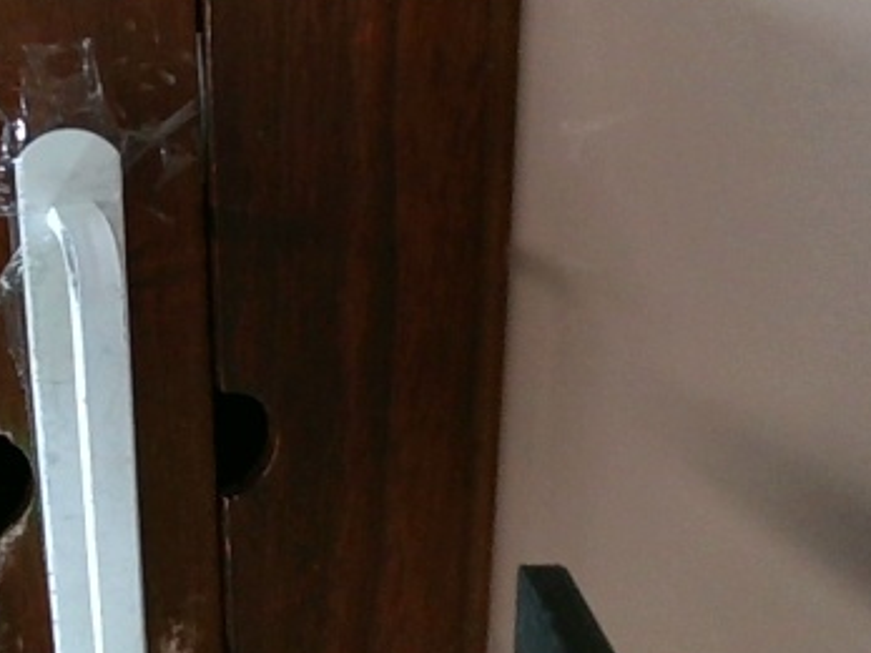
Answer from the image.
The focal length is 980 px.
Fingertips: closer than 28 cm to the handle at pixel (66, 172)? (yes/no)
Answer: yes
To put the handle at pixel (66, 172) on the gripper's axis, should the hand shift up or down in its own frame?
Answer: up
